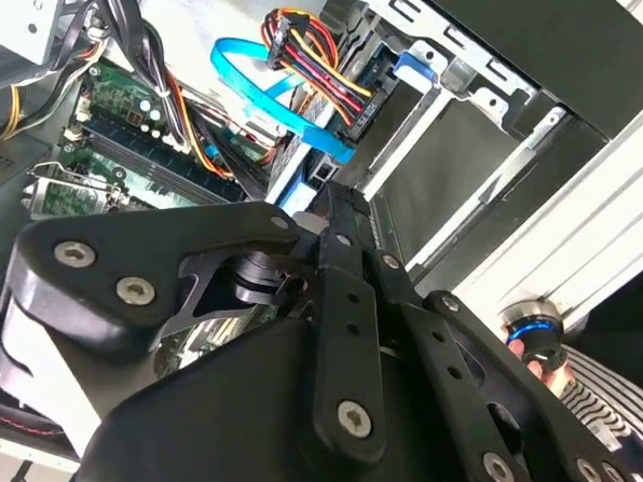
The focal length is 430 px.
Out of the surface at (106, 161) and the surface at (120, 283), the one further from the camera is the surface at (106, 161).
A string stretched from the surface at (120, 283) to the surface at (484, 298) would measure 0.448 m.
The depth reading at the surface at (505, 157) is 0.197 m.
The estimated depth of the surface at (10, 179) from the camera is 0.305 m.
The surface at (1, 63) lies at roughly 0.205 m from the camera.
